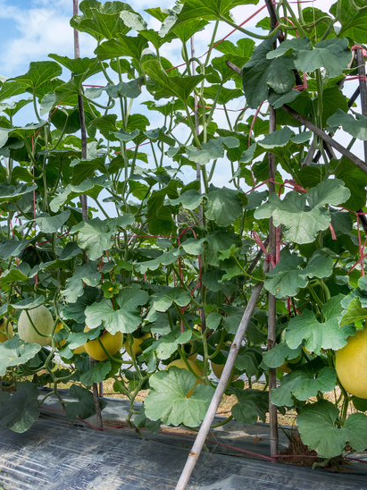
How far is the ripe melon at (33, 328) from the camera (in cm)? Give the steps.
Endpoints: (40, 305), (40, 346)
Physical span ≈ 17.3 cm
Apparent span = 346 − 305 = 41 px
Focal length ≈ 490 px
Depth = focal length × physical span ÷ apparent span = 490 × 17.3 ÷ 41 = 206.8 cm
